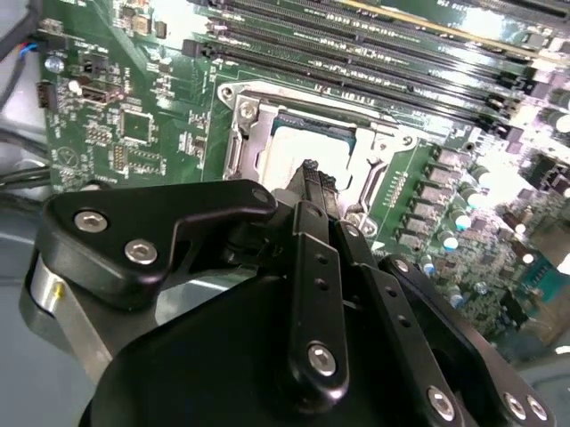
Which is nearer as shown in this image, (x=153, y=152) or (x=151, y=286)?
(x=151, y=286)

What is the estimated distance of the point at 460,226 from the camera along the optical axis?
7.57 inches

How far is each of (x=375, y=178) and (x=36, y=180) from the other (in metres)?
0.207

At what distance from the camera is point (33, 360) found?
16.3 centimetres

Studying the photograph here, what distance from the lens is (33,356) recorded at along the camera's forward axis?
16.5 cm

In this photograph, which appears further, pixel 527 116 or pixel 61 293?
pixel 527 116

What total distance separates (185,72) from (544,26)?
16.2 cm

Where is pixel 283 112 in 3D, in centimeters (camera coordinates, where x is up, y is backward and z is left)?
(4.9, -17.4, 0.0)

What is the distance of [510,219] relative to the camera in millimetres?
192

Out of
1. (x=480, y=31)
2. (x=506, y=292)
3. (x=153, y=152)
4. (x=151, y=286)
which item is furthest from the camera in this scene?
(x=506, y=292)

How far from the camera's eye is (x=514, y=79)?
156 millimetres

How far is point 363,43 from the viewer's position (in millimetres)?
158

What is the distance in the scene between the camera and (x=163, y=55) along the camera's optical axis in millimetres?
170

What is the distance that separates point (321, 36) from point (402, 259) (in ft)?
0.342

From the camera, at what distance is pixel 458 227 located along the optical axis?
0.193 meters

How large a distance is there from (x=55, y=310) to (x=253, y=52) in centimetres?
13.5

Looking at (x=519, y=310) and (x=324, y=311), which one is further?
(x=519, y=310)

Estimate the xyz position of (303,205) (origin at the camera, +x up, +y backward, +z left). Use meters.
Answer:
(0.002, -0.120, -0.007)

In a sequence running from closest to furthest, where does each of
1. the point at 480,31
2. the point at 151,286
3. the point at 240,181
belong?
the point at 151,286, the point at 240,181, the point at 480,31

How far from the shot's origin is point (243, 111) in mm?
175

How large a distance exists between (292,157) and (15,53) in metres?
0.132

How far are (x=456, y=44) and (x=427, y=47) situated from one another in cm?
1.2

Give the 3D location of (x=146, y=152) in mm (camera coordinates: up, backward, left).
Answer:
(33, -195, 76)
